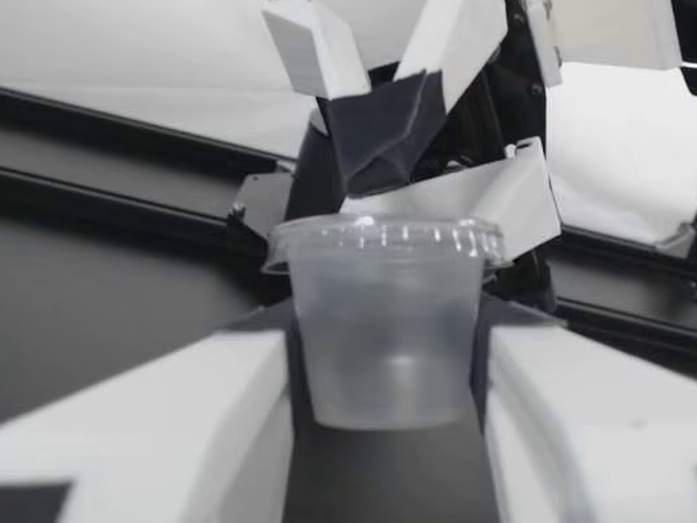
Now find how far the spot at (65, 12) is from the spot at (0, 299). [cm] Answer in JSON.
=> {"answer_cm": 42.5}
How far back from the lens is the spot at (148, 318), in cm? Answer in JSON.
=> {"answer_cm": 47.4}
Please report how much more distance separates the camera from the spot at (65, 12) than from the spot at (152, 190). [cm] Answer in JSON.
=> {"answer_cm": 16.0}
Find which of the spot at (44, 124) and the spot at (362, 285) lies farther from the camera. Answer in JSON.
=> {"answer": "spot at (44, 124)"}
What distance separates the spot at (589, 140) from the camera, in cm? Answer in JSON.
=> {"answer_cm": 82.2}
